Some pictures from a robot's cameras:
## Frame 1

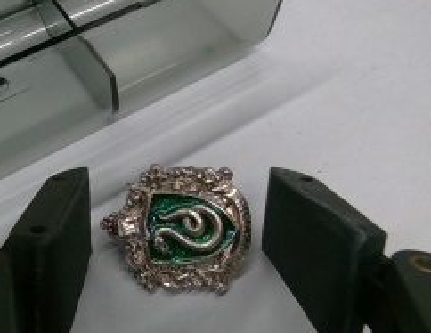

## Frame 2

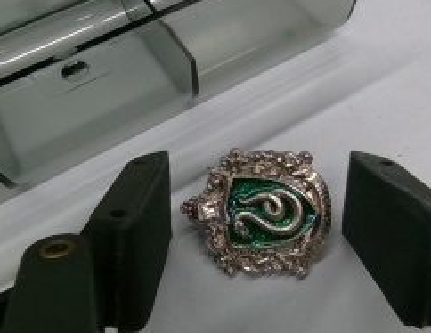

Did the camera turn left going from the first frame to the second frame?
yes
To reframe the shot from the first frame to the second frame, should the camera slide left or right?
left
